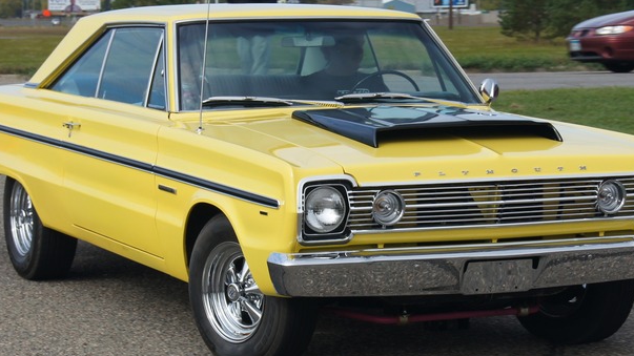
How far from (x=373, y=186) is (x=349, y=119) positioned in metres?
0.75

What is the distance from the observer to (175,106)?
5656mm

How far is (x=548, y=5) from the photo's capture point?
130 feet

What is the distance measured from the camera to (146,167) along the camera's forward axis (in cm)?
541

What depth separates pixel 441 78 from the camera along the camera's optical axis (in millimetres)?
6182

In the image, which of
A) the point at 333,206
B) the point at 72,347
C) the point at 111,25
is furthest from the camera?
the point at 111,25

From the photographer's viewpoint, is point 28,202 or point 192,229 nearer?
point 192,229

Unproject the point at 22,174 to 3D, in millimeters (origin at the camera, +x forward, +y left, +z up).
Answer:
(6638, 1575, 17)

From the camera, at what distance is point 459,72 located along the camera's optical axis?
6.29 meters

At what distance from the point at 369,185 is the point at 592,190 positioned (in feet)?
3.04

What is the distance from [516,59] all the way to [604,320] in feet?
64.0

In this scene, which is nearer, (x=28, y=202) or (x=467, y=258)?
(x=467, y=258)

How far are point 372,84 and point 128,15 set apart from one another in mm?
1408

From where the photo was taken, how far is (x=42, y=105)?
6558 mm

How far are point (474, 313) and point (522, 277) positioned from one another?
1.04 ft

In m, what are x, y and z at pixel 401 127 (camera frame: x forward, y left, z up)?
(4.81, -0.33, 0.20)

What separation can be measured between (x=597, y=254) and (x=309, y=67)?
183 centimetres

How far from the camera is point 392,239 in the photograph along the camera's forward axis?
4494 mm

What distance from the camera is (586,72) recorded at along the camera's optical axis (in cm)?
2058

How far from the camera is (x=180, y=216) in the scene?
5131 mm

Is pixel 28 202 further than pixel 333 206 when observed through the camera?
Yes

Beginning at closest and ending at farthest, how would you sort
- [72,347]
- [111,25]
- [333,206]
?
[333,206], [72,347], [111,25]

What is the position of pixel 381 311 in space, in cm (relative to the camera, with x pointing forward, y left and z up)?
(491, -25, -53)
